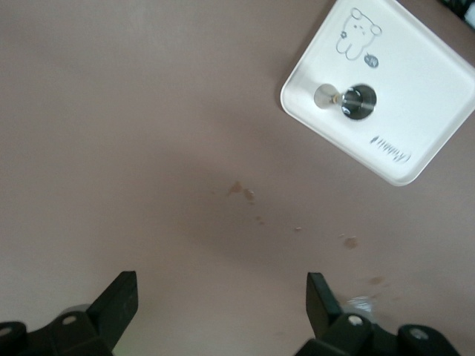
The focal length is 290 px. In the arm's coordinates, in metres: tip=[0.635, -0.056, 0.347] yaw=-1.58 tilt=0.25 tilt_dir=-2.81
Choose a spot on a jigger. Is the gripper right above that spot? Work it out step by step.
Jigger: pixel (349, 100)
Spot straight below the gripper: (215, 152)
Offset right in the picture: about 0.176 m
Offset up in the picture: about 0.090 m
Picture right, in the arm's axes = (cos(yaw), sin(yaw)) = (cos(-1.58), sin(-1.58)) = (-0.009, -1.000)
Picture up, in the arm's axes = (-sin(yaw), cos(yaw)) = (1.000, -0.009)
Move = offset right * picture right + offset up * picture up = 0.176 * (-0.009, -1.000) + 0.090 * (1.000, -0.009) = (0.088, -0.177) m
New position = tip + move = (0.635, -0.056) + (0.088, -0.177) = (0.723, -0.233) m
Distance to move = sqrt(0.088^2 + (-0.177)^2) = 0.198 m
Lined up (within 0.02 m)? 0.198 >= 0.02, so no
